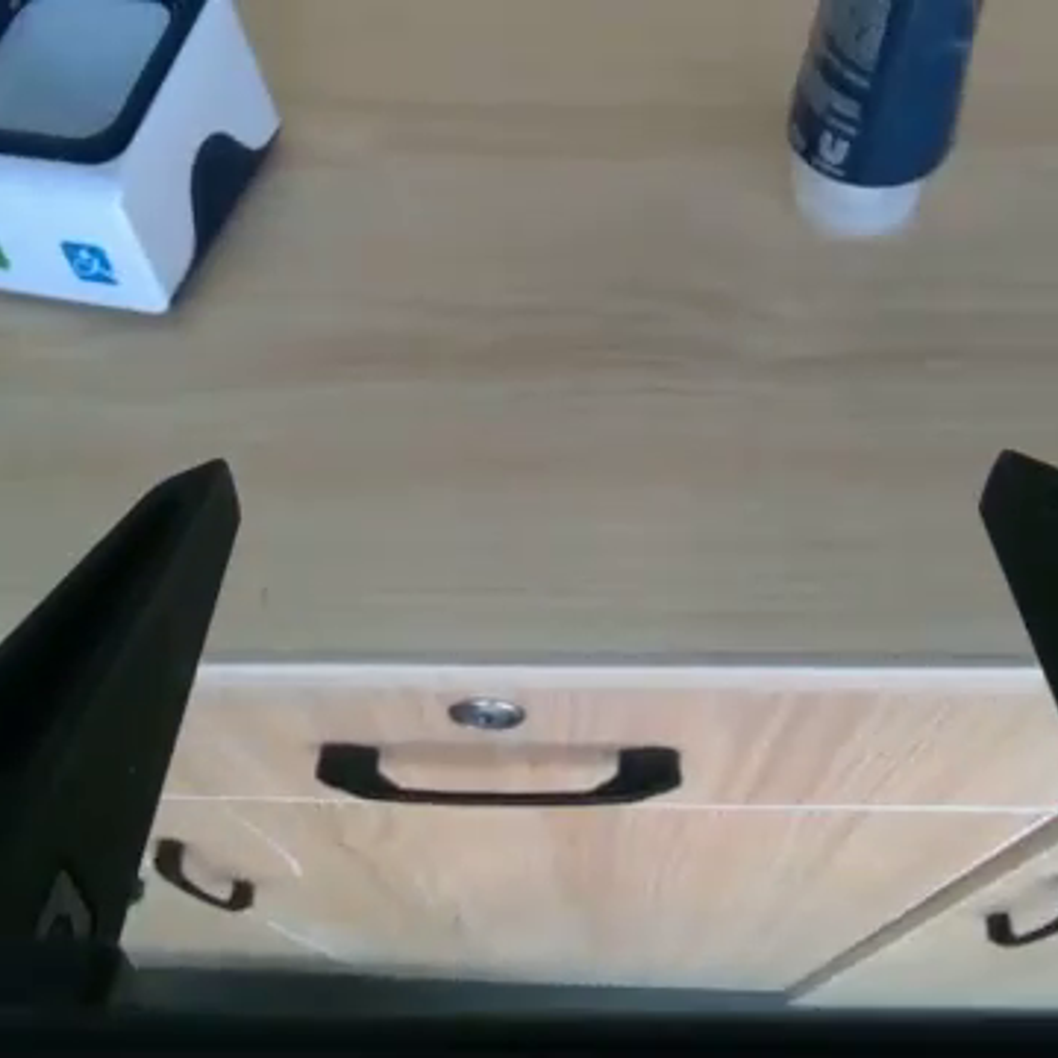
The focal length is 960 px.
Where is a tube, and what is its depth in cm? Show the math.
Position in the image: (877, 107)
Opposite edges: (795, 93), (953, 126)
Size in the image = √((953 − 795)² + (126 − 93)²) = 161 px
Real size ≈ 5.4 cm
Depth = focal length × real size / size in the image = 960 × 5.4 / 161 = 32.2 cm
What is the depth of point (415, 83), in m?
0.43
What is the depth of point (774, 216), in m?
0.37
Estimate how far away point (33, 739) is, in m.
0.08
